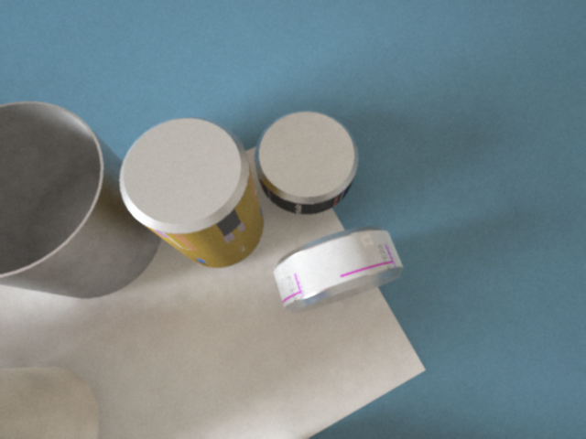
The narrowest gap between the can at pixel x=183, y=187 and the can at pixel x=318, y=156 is 0.4 inches.
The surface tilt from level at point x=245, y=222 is 90 degrees.
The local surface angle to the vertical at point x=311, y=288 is 56 degrees.
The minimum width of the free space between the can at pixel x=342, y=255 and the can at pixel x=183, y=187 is 1.1 inches.
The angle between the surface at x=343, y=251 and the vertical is 89 degrees.
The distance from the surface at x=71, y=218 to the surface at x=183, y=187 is 6.6 inches.
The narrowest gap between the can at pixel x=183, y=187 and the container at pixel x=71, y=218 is 0.5 inches.
